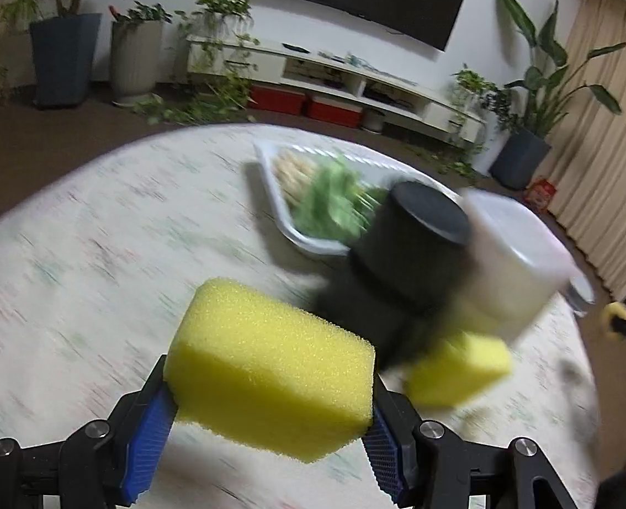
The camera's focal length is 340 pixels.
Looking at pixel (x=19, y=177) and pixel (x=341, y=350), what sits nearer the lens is pixel (x=341, y=350).
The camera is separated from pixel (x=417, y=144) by 234 cm.
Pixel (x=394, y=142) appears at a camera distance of 218 cm.
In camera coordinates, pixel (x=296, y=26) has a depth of 174 cm.
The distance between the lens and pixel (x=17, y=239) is 21 cm.
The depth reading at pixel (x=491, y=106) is 213 cm.
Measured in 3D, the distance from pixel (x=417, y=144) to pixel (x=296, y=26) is 118 cm.
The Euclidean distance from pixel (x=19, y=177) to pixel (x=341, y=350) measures 140 cm.
